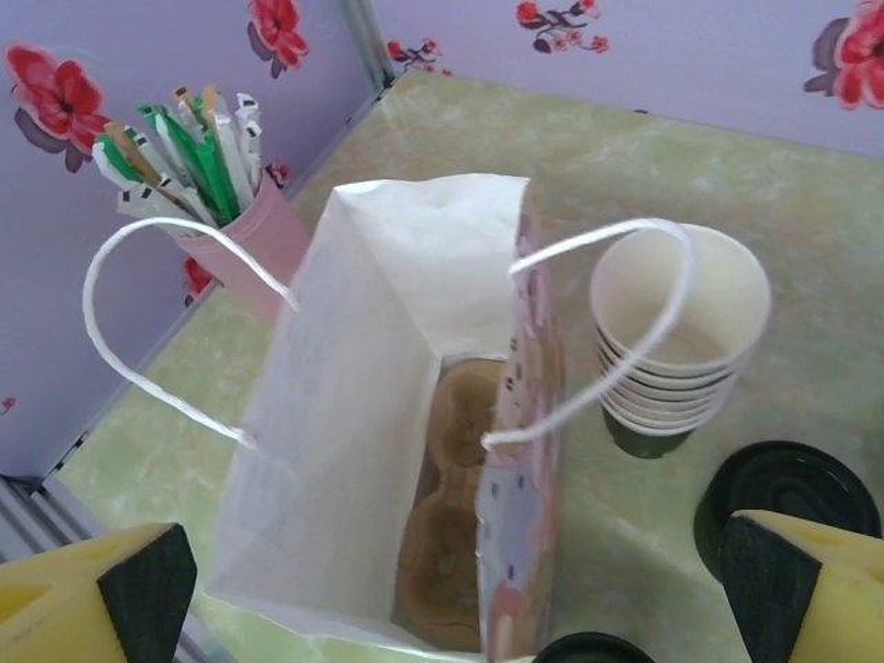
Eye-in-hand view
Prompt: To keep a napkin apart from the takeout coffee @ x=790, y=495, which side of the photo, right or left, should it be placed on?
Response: left

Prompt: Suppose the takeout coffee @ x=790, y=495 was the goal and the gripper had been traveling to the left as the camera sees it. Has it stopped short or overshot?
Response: overshot

